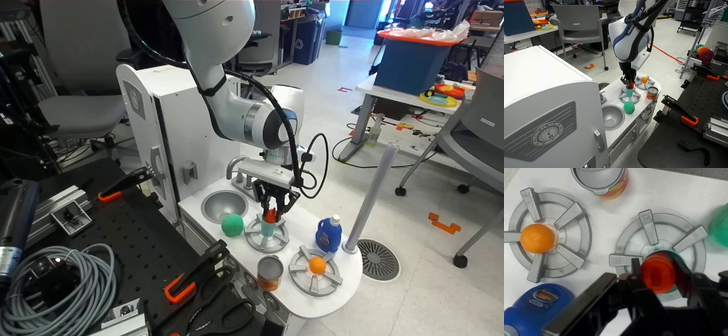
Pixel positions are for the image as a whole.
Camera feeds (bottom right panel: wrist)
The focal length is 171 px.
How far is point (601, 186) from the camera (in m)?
0.211
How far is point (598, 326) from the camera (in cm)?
10.1
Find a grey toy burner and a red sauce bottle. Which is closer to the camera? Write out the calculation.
Grey toy burner: at (624, 260), depth ≈ 24.2 cm
Red sauce bottle: at (657, 274), depth ≈ 16.5 cm
Depths: 16.5 < 24.2
Answer: red sauce bottle
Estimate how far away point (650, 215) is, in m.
0.232
